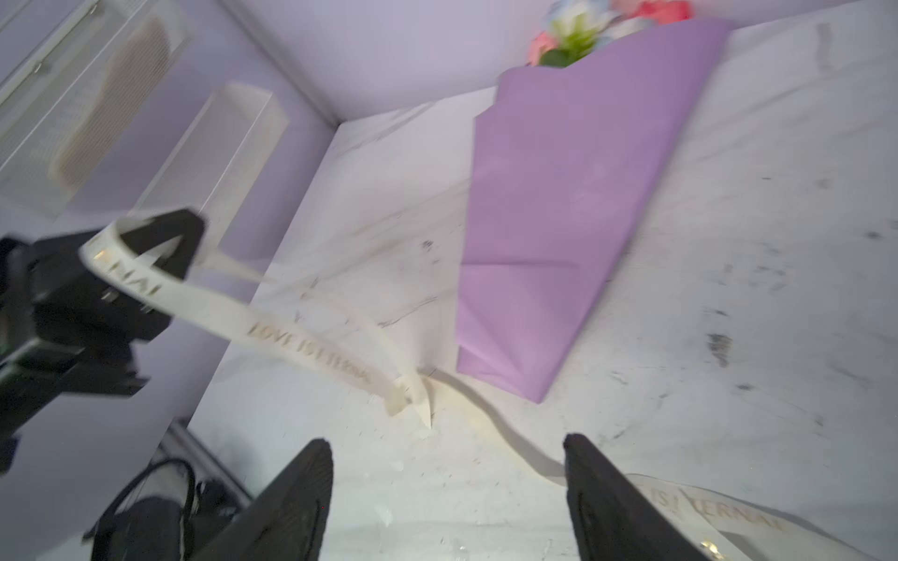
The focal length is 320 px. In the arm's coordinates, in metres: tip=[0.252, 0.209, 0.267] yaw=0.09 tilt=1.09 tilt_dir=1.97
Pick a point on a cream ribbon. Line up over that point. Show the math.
Cream ribbon: pixel (703, 513)
Where the gripper would land: (578, 463)
Offset right in the image ≈ 0.082 m
Offset up in the image ≈ -0.031 m
Image right, in the arm's axes = (cos(yaw), sin(yaw)) = (cos(0.09), sin(0.09)) = (0.996, 0.090)
Image up, in the arm's axes = (-sin(yaw), cos(yaw)) = (-0.090, 0.996)
Move = offset right × image right + offset up × image up = 0.082 × (0.996, 0.090) + (-0.031) × (-0.090, 0.996) = (0.084, -0.023) m
New position = tip + move = (0.252, 0.209) + (0.084, -0.023) = (0.336, 0.186) m
Length of the move = √(0.084² + (-0.023)²) = 0.087 m
Lined up already (within 0.02 m)? 0.087 ≥ 0.02, so no
